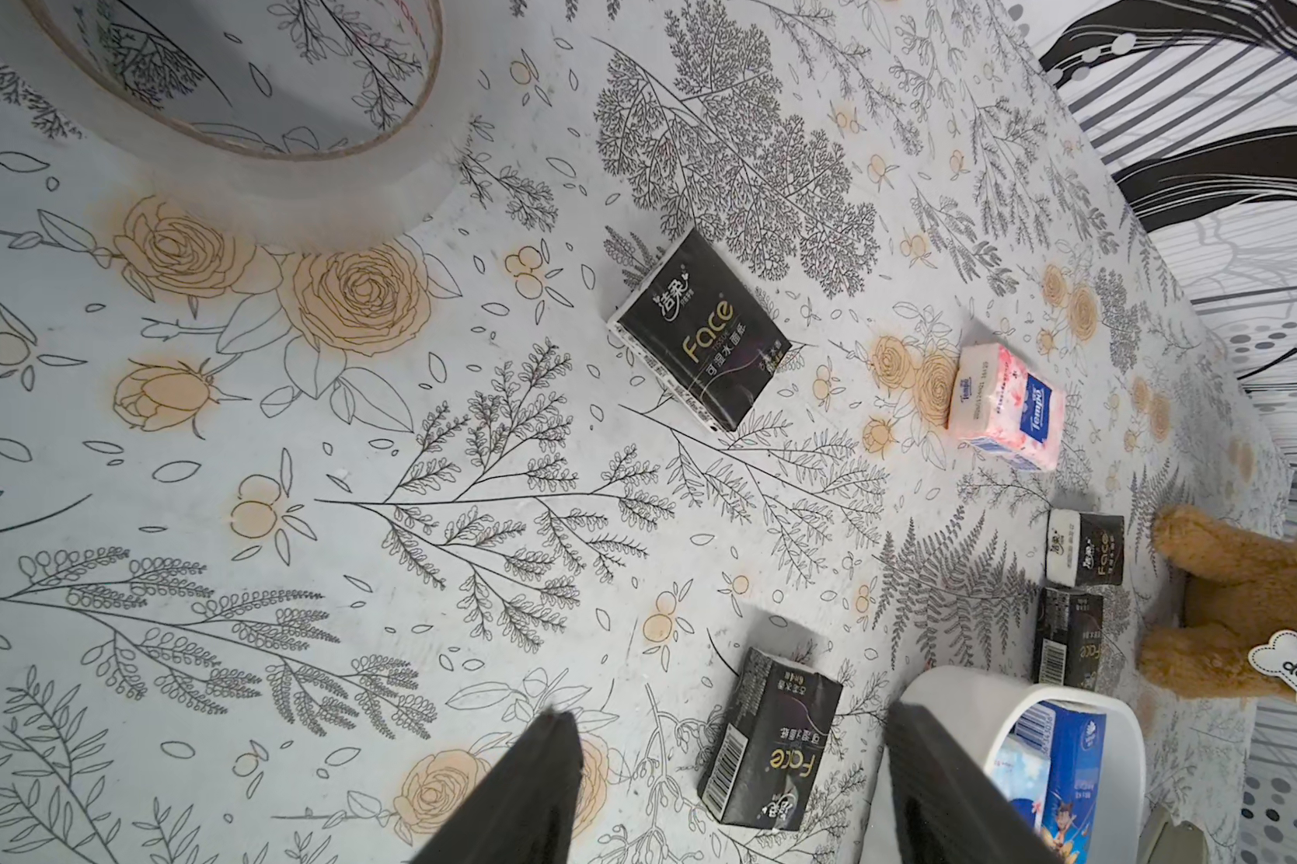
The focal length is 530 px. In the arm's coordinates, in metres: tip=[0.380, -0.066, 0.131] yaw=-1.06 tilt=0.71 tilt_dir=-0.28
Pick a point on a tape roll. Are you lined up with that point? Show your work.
Tape roll: pixel (271, 81)
Spot straight below the gripper: (554, 579)
Gap right in the image: about -0.083 m
Gap up in the image: about 0.150 m
Image right, in the arm's axes = (cos(yaw), sin(yaw)) = (cos(-1.06), sin(-1.06)) = (0.489, -0.872)
Image up, in the arm's axes = (-sin(yaw), cos(yaw)) = (0.872, 0.489)
Move = gap right * image right + gap up * image up = -0.083 * (0.489, -0.872) + 0.150 * (0.872, 0.489) = (0.090, 0.146) m
Target = tip + move = (0.380, -0.066) + (0.090, 0.146) = (0.470, 0.080) m
Length of the move = sqrt(0.090^2 + 0.146^2) = 0.172 m
Lined up (within 0.02 m)? 0.172 >= 0.02, so no
